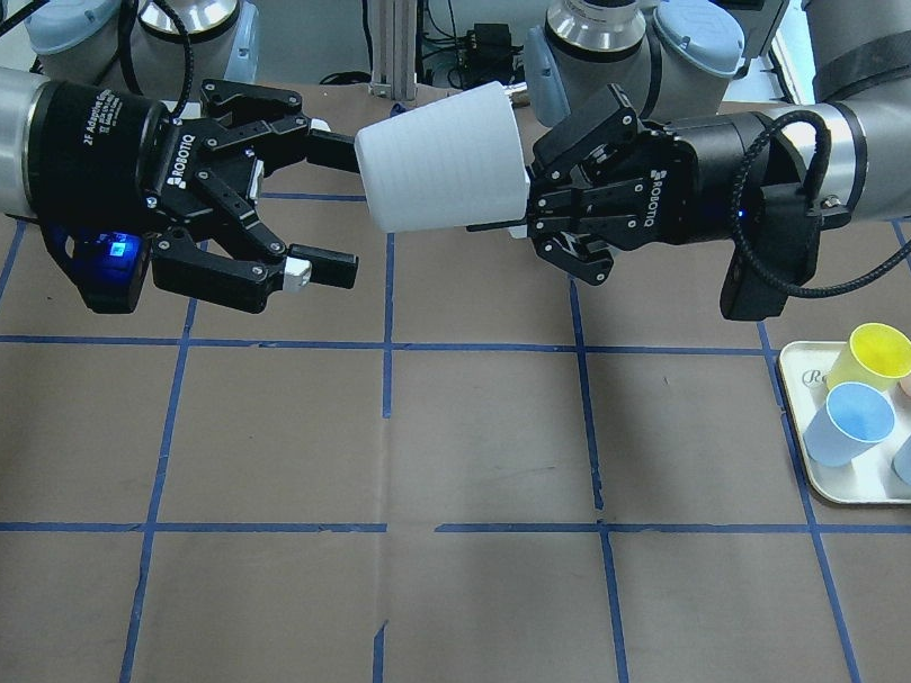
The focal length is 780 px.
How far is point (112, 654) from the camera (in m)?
0.773
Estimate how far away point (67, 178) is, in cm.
40.2
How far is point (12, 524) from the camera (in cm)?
83.3
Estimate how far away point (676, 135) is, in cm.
45.2
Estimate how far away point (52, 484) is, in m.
0.861
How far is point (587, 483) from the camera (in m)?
0.890
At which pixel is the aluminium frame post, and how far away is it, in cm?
(394, 75), 116.0 cm
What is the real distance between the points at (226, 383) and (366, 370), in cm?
16.6
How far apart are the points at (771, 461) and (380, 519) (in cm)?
45.6
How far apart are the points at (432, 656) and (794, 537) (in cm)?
42.0
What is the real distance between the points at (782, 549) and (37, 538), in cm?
80.1
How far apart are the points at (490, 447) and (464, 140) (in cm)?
52.2
